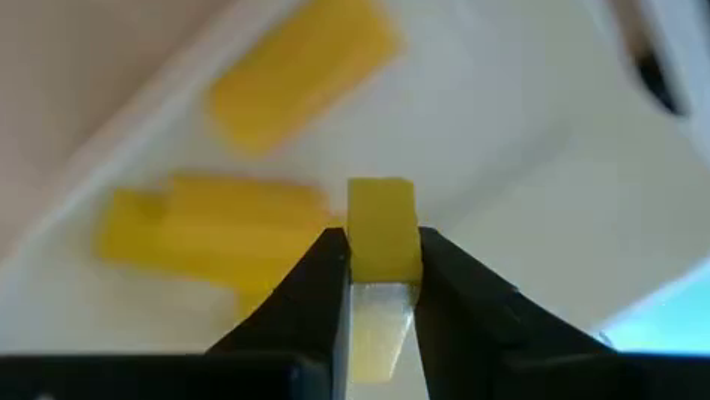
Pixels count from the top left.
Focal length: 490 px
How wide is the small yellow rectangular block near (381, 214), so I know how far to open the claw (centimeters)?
1.4 cm or so.

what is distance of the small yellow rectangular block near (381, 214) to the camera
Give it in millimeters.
I'd say 95 mm.

